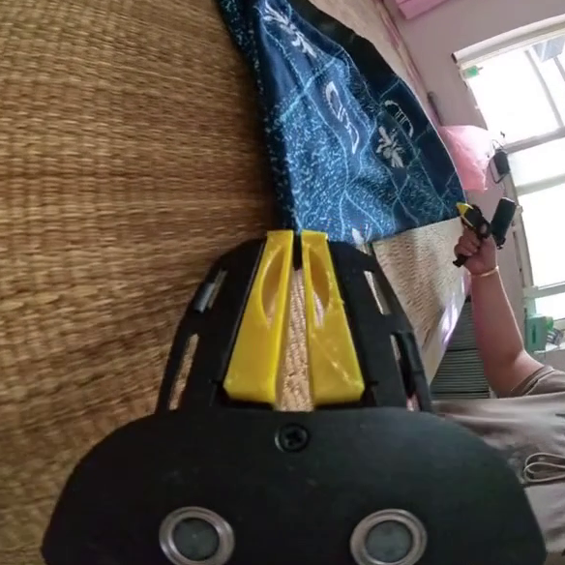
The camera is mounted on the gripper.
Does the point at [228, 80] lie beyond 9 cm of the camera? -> yes
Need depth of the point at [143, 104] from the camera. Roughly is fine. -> 11 cm
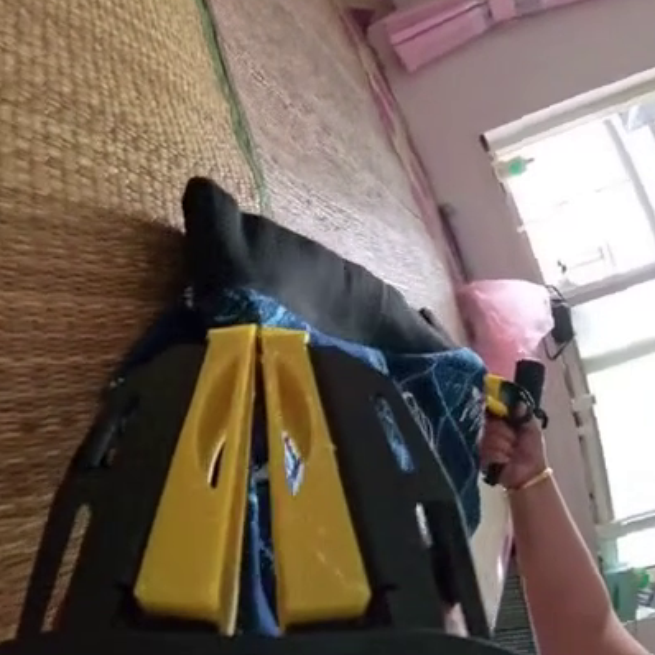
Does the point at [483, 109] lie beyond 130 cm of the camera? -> yes
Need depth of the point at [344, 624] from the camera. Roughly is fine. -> 6 cm
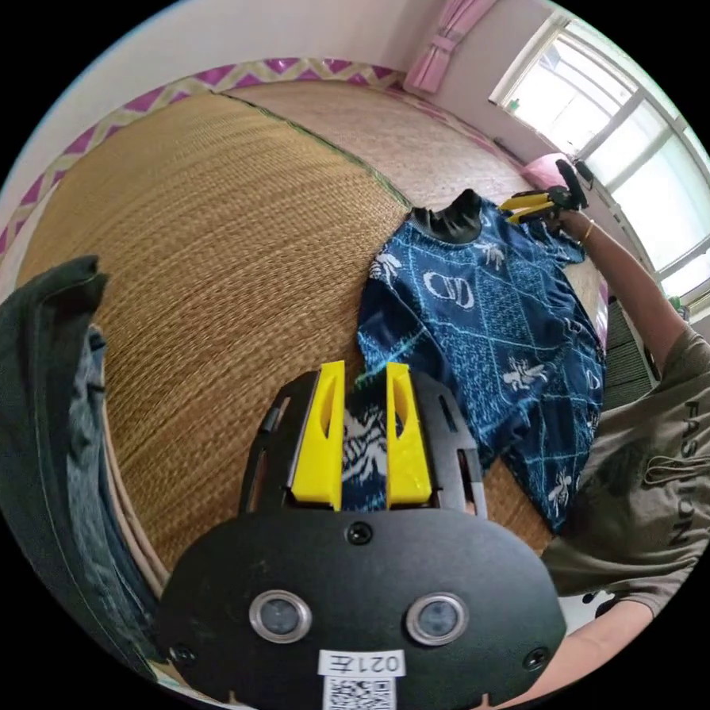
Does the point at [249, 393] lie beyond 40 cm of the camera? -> no
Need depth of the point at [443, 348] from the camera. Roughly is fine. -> 21 cm
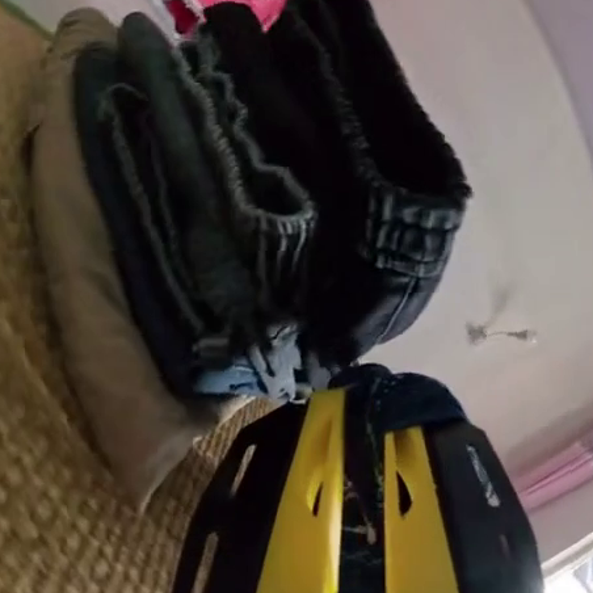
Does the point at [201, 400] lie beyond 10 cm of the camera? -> yes
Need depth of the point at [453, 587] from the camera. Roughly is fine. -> 5 cm
